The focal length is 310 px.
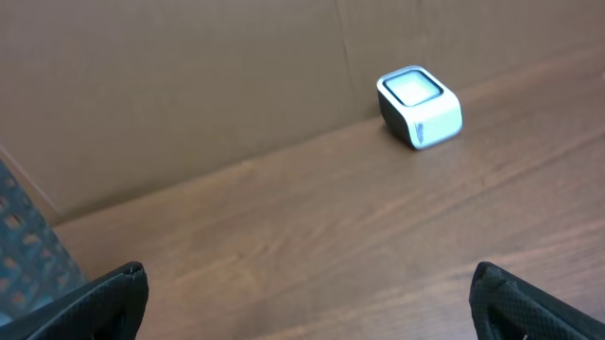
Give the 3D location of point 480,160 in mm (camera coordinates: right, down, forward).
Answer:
(240, -15, 415)

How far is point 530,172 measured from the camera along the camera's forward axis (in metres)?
0.37

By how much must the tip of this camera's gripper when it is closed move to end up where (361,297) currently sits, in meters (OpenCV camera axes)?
(0.057, 0.089, 0.202)

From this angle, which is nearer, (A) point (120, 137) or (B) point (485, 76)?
(A) point (120, 137)

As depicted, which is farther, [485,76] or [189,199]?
[485,76]

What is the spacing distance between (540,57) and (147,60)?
746 millimetres

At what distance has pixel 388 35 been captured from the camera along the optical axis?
0.55 m

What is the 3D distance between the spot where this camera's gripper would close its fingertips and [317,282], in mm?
246

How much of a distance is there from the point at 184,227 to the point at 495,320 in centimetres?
47.3

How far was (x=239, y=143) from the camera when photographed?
611 millimetres

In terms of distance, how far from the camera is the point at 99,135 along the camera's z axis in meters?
0.57

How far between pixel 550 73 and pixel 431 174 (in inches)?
14.25

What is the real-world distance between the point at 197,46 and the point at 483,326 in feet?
1.81

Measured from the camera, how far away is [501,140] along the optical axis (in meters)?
0.44

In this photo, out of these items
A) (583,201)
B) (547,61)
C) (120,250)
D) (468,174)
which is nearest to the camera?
(583,201)

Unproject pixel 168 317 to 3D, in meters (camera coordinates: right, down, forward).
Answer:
(-0.152, 0.165, 0.341)

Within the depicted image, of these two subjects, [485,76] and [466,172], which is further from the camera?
[485,76]

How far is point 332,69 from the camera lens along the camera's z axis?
566 millimetres

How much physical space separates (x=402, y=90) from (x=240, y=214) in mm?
319

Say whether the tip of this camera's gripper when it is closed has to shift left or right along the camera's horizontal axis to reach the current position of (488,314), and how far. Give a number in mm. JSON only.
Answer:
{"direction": "right", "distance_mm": 48}

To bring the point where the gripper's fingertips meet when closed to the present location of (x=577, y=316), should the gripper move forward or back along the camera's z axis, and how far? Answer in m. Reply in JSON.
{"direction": "back", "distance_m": 0.035}

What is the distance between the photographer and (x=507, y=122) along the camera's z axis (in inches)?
18.50

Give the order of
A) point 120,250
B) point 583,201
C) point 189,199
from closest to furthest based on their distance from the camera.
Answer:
point 583,201 < point 120,250 < point 189,199

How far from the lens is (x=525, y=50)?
0.60m

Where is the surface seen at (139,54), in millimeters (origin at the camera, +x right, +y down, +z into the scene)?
(-277, -196, 511)

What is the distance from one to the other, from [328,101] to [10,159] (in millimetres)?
606

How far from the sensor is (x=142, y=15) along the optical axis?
1.589ft
